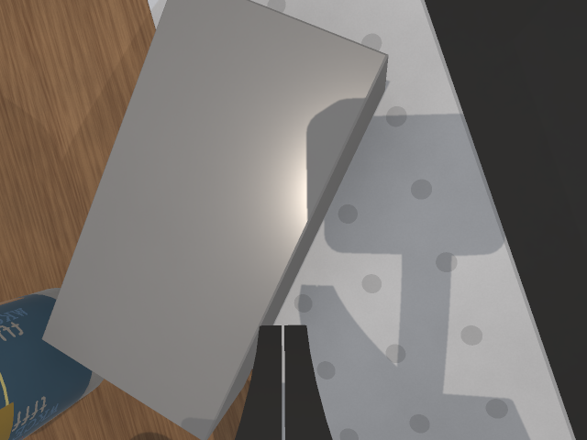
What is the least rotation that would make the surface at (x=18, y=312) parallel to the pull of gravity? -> 0°
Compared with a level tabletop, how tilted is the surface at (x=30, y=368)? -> 90°
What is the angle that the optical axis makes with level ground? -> 77°
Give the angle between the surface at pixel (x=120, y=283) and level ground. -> 0°
